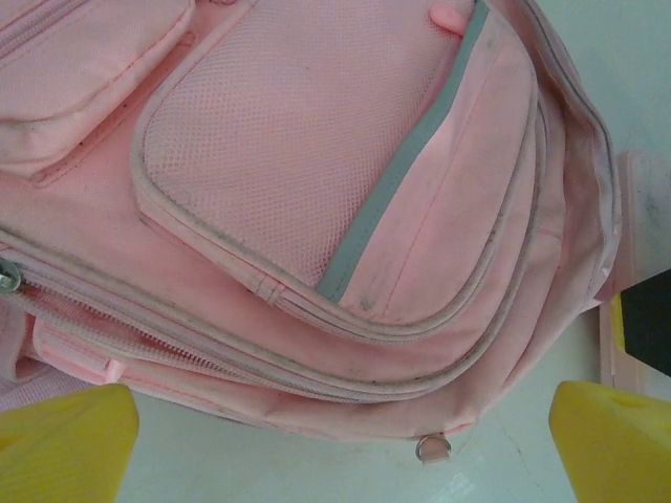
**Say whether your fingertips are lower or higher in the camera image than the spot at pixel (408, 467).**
higher

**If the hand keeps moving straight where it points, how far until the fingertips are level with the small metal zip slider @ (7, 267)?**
42 mm

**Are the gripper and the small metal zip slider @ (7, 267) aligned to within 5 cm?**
no

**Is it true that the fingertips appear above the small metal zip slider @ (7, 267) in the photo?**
no

